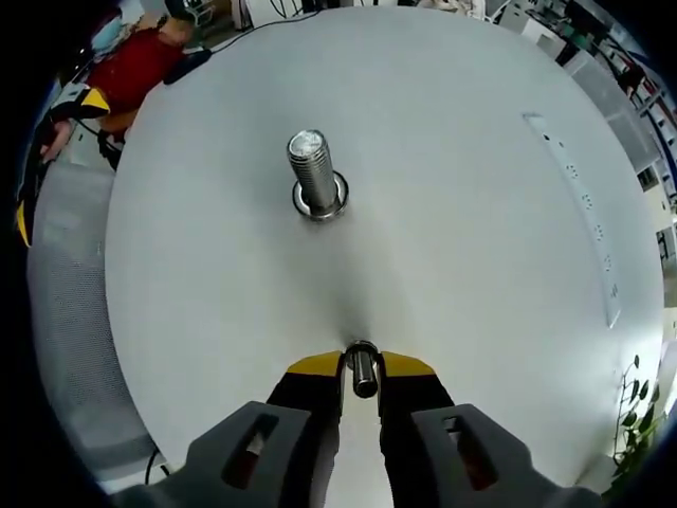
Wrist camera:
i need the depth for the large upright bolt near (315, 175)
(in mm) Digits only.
101
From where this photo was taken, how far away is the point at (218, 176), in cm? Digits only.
16.4
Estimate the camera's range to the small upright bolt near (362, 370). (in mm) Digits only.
96
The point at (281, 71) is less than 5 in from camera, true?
no
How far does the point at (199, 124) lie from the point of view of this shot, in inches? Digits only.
7.1
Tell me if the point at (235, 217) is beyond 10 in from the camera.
no
